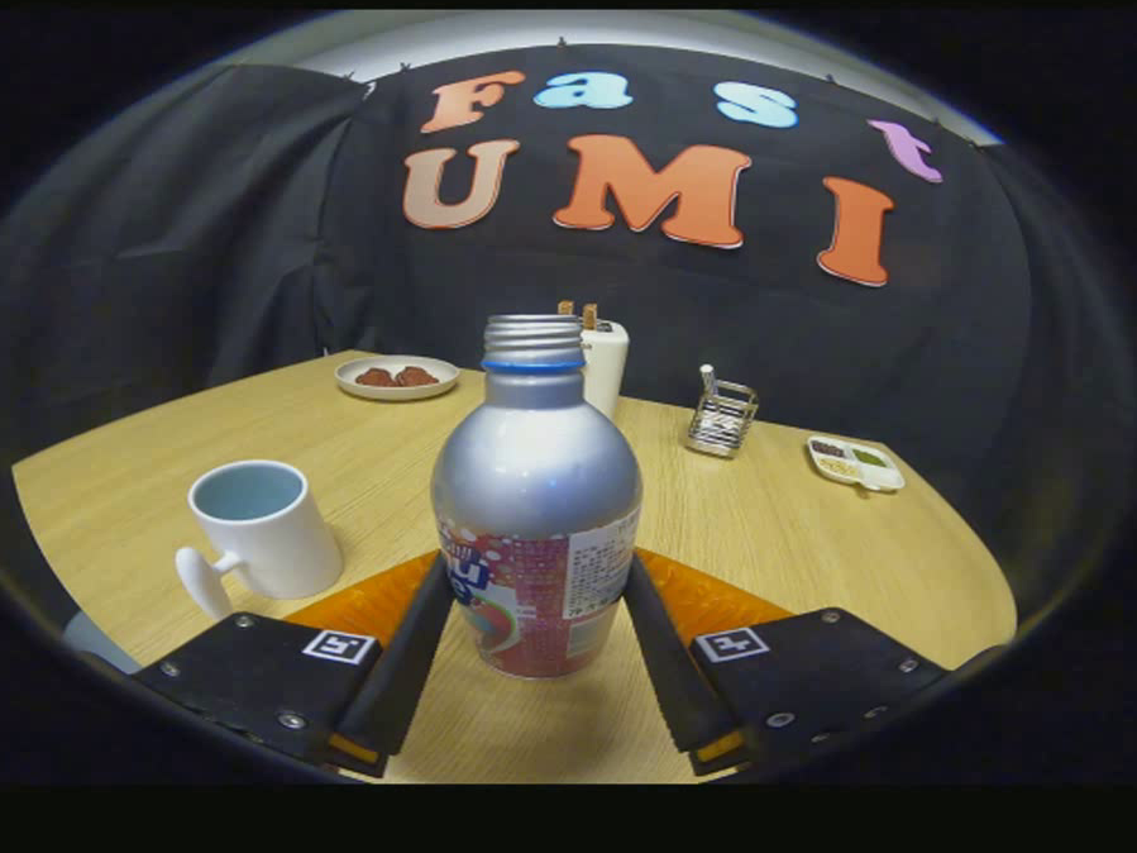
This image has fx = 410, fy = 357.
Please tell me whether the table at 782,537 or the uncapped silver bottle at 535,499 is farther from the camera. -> The table
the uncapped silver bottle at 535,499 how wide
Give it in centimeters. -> 6.1 cm
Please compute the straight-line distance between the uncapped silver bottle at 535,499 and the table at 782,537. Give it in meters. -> 0.356 m
